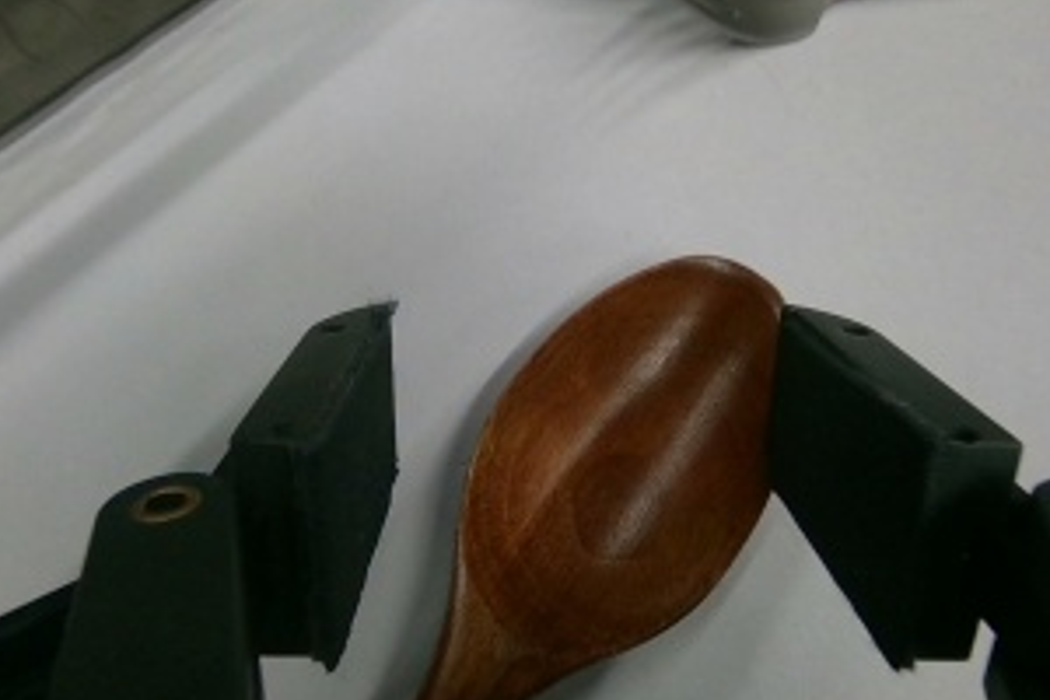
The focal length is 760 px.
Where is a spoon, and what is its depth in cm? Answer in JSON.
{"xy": [617, 474], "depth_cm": 9.0}
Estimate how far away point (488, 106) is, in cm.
15.2
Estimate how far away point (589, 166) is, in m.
0.15
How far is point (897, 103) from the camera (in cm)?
16.4
